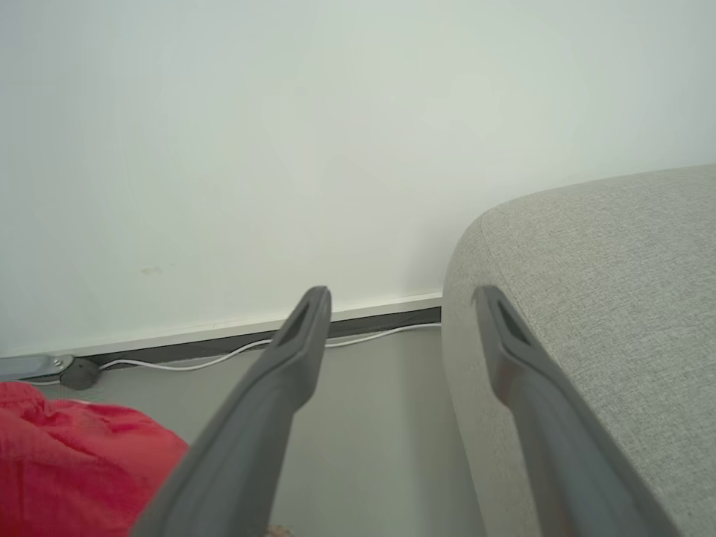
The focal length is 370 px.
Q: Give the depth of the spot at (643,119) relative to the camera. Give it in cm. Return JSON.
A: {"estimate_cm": 45.5}
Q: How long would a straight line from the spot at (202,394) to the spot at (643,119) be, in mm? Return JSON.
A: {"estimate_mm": 776}
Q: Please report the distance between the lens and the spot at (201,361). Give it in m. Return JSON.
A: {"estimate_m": 0.684}
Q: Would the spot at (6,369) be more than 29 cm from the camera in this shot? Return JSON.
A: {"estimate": true}
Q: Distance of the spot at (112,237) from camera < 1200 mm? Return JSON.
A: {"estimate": true}
